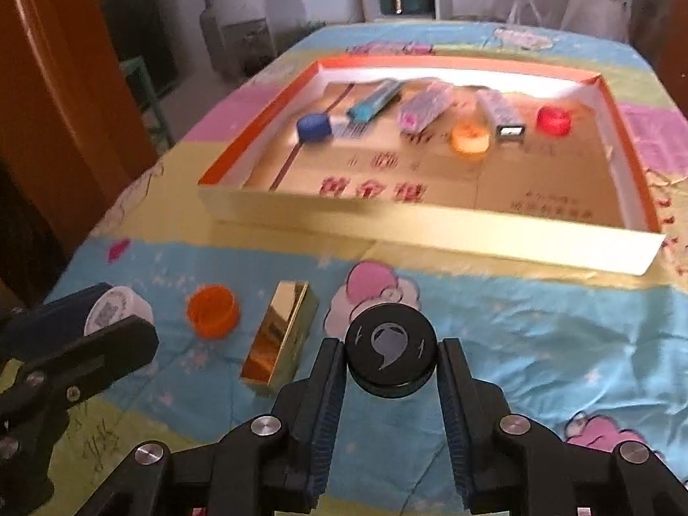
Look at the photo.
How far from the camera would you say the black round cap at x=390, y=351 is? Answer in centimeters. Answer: Maybe 12 centimeters.
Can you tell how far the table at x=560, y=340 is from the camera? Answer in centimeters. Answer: Looks like 18 centimeters.
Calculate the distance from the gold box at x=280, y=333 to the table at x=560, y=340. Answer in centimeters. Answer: Roughly 14 centimeters in a straight line.
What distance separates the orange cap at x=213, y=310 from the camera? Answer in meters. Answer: Looks like 0.21 meters.
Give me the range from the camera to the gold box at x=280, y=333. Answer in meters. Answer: About 0.18 meters from the camera.
